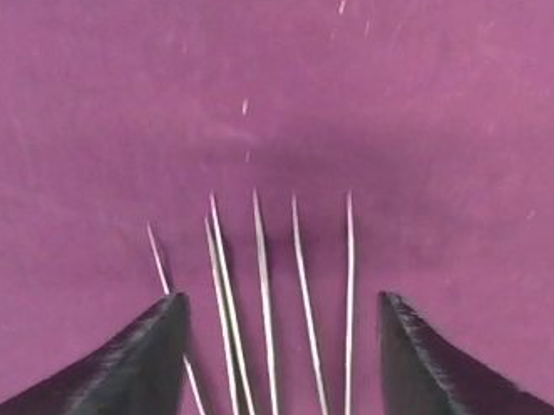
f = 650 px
> Based on this wrist cam shot, is the purple cloth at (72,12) left of where the TCP is now?
yes
> How far past the fingertips, in the pointing direction, is the purple cloth? (Unit: cm)
7.4 cm
